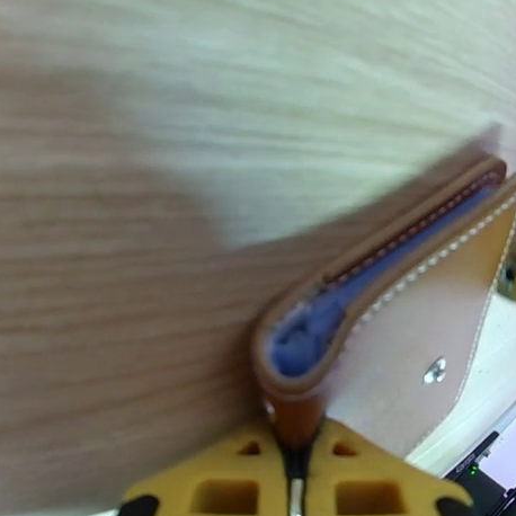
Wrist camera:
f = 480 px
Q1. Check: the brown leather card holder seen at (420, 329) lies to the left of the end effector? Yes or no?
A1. no

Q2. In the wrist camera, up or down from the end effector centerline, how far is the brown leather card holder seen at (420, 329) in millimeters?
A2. 17 millimeters up in the wrist view.

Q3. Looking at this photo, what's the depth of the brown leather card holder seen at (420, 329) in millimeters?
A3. I'd say 96 millimeters.

